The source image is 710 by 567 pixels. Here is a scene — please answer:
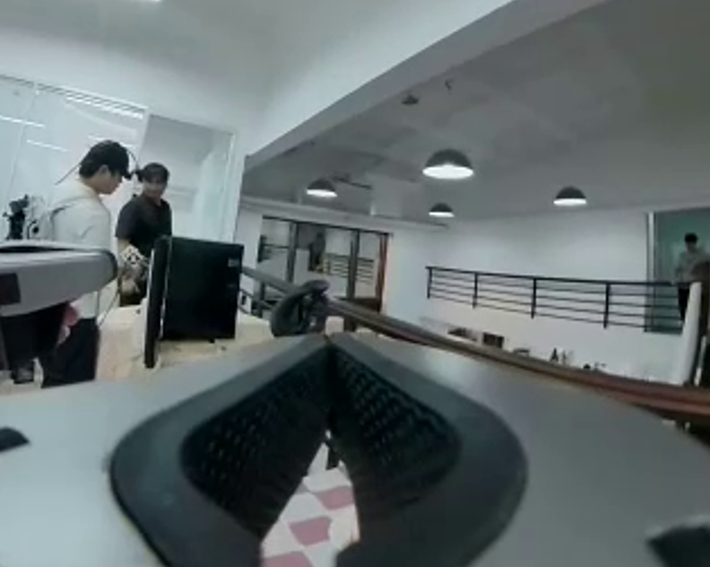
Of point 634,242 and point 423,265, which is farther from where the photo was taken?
point 423,265

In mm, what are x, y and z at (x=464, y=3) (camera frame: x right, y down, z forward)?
(467, -1064, 1017)

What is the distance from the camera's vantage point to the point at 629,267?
15.400ft

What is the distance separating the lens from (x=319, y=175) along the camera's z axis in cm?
569.2

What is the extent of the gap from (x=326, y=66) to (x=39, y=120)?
2742mm

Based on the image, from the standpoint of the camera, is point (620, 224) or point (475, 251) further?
point (475, 251)

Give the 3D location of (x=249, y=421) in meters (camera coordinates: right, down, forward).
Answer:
(-0.024, 0.034, 0.082)

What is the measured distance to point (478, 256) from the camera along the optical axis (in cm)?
673.3

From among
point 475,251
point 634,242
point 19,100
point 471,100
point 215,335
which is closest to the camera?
point 215,335

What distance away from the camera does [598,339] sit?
17.042 ft

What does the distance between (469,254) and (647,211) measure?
3.34 metres

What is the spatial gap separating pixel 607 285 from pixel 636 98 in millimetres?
3060

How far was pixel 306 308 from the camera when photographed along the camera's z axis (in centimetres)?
106.4

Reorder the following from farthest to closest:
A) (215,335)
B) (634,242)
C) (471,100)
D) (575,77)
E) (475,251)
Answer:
(475,251)
(634,242)
(471,100)
(575,77)
(215,335)

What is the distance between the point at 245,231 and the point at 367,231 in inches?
90.82

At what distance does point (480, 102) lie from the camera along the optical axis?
140.24 inches

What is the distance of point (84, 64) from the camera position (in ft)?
7.15

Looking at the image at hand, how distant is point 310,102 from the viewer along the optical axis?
2164 mm

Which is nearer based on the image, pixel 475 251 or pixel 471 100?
pixel 471 100

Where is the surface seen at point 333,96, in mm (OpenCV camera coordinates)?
(-124, -1146, 1884)

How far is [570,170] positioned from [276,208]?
4.93 metres

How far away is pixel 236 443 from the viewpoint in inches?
3.12

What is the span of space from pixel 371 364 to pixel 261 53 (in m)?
3.92
